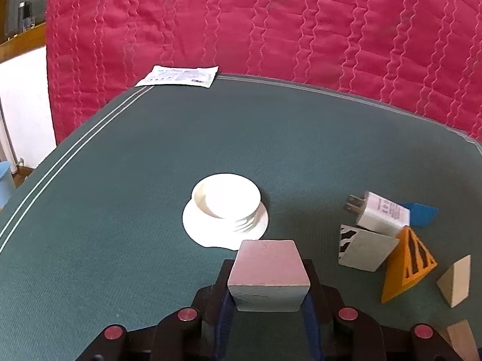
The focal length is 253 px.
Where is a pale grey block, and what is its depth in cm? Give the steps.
Location: (268, 273)
Edges: (229, 275), (308, 275)
Apparent span = 308 - 229 = 79 px
True span: about 3.1 cm
Distance from the camera = focal length * true span / apparent span = 253 * 3.1 / 79 = 9.9 cm
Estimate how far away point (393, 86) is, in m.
0.47
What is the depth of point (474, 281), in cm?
17.3
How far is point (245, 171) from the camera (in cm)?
24.1
